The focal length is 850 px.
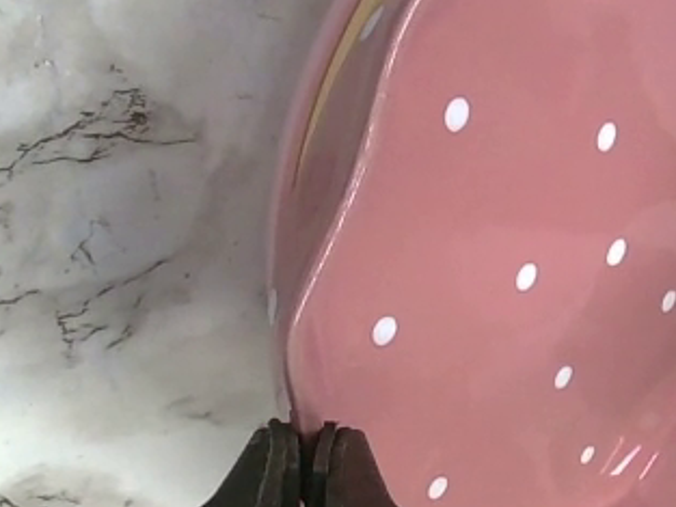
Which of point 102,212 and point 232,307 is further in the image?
point 232,307

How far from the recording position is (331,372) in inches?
6.33

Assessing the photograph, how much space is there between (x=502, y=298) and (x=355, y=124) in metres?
0.065

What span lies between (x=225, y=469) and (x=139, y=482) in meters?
0.023

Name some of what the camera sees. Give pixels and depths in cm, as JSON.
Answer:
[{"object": "pink plate", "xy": [603, 206], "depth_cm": 20.1}]

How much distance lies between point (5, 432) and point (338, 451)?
0.322 feet

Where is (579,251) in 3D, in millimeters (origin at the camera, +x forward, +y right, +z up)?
(201, 57, 0)

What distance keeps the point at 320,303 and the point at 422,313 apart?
33 mm

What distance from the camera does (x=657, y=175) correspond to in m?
0.208

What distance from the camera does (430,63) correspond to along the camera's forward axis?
161 mm

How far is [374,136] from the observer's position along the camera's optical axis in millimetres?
144

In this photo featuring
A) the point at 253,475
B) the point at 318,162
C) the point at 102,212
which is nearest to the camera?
the point at 253,475

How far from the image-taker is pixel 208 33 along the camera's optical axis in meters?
0.179

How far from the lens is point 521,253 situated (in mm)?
191

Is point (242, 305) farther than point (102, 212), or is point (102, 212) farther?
point (242, 305)

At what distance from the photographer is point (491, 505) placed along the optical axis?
212 millimetres

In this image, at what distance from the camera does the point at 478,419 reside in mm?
199

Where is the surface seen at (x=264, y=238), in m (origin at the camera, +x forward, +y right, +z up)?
(0.201, -0.017, 0.003)
